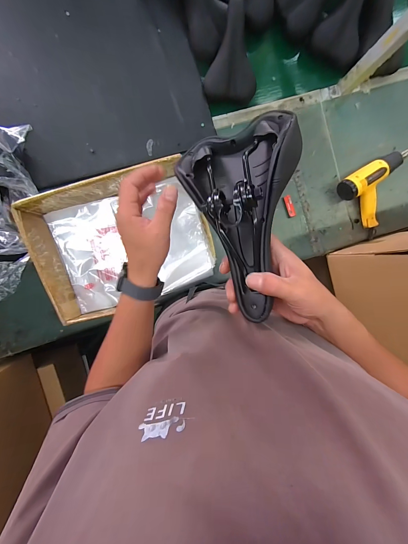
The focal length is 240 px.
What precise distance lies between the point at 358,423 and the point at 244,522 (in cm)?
11.6

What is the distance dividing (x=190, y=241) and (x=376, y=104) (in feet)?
2.616

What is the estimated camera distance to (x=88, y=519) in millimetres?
180

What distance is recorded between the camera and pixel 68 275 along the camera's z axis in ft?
2.175

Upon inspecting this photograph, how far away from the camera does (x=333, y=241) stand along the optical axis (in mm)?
843

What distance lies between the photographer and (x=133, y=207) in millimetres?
319

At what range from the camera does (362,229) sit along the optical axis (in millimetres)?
850

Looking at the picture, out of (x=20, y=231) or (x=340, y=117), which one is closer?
(x=20, y=231)

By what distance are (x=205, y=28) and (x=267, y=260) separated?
0.826 metres

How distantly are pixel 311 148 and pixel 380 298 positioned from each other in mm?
539

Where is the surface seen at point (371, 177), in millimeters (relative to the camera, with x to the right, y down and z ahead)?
(545, -308, 769)

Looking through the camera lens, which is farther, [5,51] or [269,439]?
[5,51]

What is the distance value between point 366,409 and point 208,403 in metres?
0.140

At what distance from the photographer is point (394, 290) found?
1.996ft

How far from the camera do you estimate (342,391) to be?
22.9cm

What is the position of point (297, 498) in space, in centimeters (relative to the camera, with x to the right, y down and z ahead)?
(6.0, 14.4, 15.5)

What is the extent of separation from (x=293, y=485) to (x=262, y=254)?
21.2cm

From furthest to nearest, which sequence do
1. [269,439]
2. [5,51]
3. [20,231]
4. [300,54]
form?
1. [300,54]
2. [5,51]
3. [20,231]
4. [269,439]

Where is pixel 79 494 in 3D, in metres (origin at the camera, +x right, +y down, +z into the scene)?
(-0.100, 0.178, 0.196)

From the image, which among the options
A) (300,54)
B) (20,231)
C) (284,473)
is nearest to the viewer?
(284,473)

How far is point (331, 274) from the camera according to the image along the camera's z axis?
84.5cm

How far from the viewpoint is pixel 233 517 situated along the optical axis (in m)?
0.151

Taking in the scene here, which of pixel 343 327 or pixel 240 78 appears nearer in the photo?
pixel 343 327
